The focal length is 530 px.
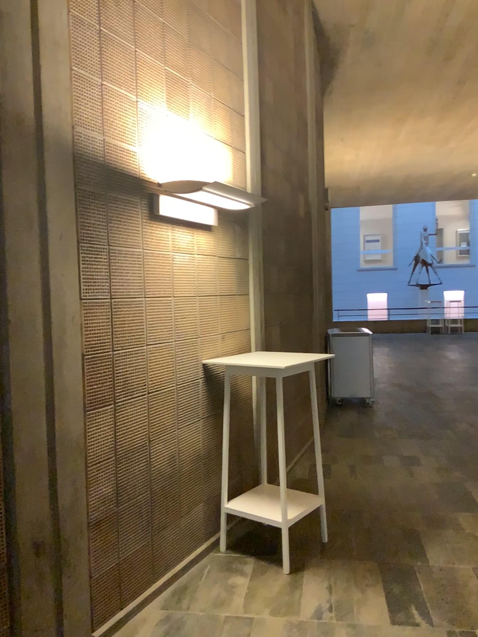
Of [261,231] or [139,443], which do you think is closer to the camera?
[139,443]

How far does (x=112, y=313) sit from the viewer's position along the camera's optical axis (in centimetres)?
254

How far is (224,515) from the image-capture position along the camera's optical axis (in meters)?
3.40

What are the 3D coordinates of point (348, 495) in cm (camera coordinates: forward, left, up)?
(402, -84, -140)

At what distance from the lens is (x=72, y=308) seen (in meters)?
2.29

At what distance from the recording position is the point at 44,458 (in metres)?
2.15

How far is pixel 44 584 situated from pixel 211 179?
7.94 ft

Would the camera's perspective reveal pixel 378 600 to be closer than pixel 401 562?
Yes

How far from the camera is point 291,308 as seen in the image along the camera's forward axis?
15.1 feet

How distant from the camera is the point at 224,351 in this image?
354 cm

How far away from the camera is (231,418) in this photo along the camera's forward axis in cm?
362

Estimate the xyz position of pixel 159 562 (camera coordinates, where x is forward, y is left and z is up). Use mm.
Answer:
(2838, 423, -1349)

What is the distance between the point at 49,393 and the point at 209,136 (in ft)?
6.48

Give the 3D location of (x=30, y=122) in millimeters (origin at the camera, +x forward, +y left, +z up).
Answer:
(2094, 825, 752)

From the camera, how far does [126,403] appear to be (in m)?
2.63

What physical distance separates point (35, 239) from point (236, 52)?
2.40 metres

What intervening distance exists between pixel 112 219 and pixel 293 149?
2756 mm

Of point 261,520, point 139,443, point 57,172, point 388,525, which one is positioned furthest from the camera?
point 388,525

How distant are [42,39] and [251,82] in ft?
6.91

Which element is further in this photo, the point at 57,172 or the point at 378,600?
the point at 378,600

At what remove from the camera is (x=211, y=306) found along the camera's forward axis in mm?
3396

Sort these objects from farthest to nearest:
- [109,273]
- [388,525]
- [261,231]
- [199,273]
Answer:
[261,231]
[388,525]
[199,273]
[109,273]

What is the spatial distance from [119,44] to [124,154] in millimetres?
526
